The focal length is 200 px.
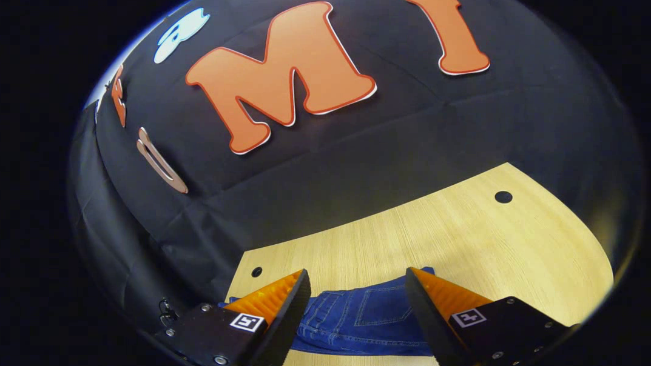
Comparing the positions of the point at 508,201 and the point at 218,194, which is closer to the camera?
the point at 508,201

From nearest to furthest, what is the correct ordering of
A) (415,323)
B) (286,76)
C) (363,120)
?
1. (415,323)
2. (286,76)
3. (363,120)

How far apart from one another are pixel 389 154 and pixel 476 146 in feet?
0.835

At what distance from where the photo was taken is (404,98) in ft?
1.100

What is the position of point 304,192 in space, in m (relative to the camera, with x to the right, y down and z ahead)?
(-0.054, 0.028, 0.488)

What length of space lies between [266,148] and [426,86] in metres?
0.372

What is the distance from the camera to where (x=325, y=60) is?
29.4cm

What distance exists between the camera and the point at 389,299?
0.285m

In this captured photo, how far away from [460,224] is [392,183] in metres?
0.210

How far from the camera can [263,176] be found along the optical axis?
1.496 feet

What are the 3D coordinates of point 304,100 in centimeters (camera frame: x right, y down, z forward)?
(-4.4, -18.0, 34.5)

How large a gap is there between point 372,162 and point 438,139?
173mm

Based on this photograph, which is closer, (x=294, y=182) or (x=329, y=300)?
(x=329, y=300)

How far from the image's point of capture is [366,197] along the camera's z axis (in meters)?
0.501

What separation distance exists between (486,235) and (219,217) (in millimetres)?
744

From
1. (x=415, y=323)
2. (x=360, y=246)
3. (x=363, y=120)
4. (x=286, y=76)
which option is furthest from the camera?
(x=360, y=246)

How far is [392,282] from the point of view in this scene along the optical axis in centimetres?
32.3

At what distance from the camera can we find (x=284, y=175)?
0.454 m

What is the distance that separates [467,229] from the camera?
34.3 centimetres

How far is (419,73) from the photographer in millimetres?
297

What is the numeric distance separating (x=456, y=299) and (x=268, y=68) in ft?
1.454

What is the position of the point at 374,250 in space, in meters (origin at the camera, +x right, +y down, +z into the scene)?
(0.113, 0.185, 0.429)

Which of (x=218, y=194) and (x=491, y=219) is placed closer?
(x=491, y=219)
